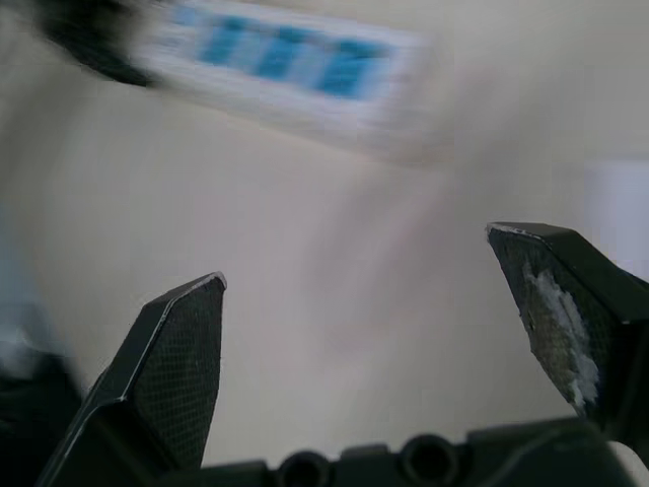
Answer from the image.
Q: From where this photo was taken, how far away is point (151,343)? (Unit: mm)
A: 67 millimeters
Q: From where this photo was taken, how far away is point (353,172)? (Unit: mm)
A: 198 millimeters
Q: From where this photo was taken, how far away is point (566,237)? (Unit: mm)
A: 76 millimeters
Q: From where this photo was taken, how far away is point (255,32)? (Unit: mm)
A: 213 millimeters
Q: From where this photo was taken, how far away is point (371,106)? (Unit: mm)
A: 190 millimeters
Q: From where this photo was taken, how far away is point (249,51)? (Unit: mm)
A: 211 millimeters
